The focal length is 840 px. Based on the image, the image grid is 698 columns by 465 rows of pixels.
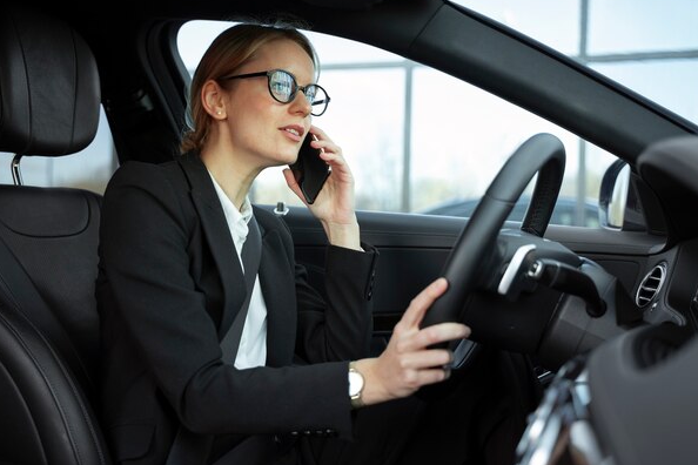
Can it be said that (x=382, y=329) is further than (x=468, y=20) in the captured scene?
Yes

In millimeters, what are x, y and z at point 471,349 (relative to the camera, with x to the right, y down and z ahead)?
(219, 209, 1510)

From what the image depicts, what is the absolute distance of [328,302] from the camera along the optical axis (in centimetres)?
163

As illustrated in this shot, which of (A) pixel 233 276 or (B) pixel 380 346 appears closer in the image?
(A) pixel 233 276

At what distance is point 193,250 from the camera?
1395mm

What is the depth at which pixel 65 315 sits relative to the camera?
63.4 inches

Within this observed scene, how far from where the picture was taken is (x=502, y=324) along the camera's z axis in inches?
48.3

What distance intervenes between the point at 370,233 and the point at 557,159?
1.09m

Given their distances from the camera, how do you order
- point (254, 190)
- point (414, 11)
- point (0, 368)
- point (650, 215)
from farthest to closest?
point (254, 190) → point (650, 215) → point (414, 11) → point (0, 368)

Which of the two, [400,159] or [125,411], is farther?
[400,159]

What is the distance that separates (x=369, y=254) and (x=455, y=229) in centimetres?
72

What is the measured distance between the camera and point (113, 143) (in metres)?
2.34

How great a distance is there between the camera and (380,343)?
215cm

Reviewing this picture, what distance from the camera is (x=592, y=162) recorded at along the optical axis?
227 cm

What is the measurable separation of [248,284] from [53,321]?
37cm

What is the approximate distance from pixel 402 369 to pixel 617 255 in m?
1.05

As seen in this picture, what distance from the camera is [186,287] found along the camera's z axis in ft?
4.33

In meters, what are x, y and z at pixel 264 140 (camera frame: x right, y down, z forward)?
(-0.15, -0.16, 1.51)

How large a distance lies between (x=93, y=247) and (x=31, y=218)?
5.4 inches

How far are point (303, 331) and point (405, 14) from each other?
0.67 meters

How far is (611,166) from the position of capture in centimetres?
181

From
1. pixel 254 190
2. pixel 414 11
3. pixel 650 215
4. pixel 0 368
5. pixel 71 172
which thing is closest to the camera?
pixel 0 368

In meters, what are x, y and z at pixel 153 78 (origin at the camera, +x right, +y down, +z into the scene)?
(-0.52, -0.41, 2.22)
